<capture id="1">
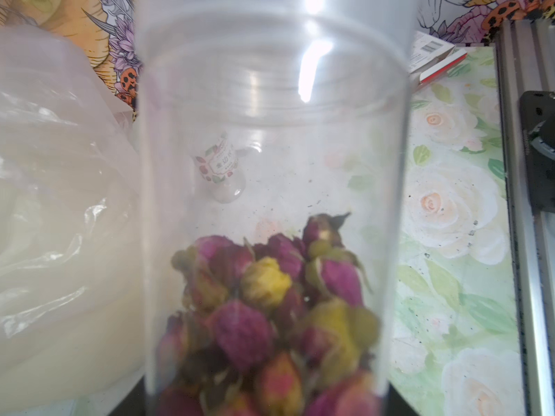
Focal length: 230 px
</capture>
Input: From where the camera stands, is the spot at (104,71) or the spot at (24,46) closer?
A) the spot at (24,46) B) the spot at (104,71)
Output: A)
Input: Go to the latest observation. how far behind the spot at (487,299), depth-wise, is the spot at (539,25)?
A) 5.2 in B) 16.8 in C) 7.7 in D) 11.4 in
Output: C)
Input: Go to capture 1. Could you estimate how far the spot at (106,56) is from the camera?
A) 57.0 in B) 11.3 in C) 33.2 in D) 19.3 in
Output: D)
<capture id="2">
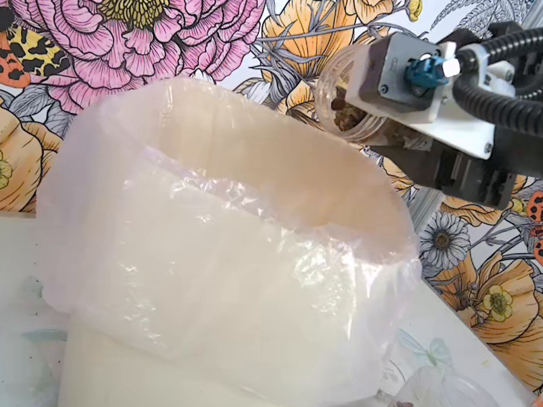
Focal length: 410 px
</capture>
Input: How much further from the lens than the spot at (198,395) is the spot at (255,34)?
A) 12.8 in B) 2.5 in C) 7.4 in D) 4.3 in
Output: A)
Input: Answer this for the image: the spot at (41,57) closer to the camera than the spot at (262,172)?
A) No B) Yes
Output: A)
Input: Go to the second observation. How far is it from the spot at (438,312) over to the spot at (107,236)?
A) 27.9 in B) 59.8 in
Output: A)
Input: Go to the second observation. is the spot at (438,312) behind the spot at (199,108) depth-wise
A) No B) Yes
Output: B)
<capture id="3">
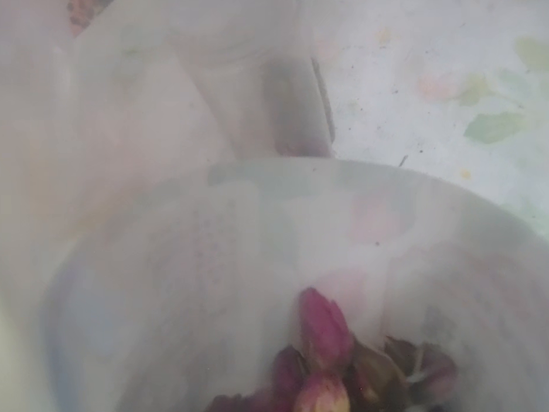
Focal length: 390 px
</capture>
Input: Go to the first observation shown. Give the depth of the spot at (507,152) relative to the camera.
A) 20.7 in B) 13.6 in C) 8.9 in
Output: B)
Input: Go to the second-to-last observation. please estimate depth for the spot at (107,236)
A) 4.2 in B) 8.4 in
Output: B)
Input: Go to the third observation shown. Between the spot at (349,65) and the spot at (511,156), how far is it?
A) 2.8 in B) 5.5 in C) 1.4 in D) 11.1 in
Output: B)
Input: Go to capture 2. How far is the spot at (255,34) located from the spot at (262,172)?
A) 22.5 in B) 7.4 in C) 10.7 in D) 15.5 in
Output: C)
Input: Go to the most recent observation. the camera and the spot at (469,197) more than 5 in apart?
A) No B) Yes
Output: B)
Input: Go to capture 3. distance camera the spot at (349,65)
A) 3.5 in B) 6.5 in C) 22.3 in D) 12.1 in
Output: D)
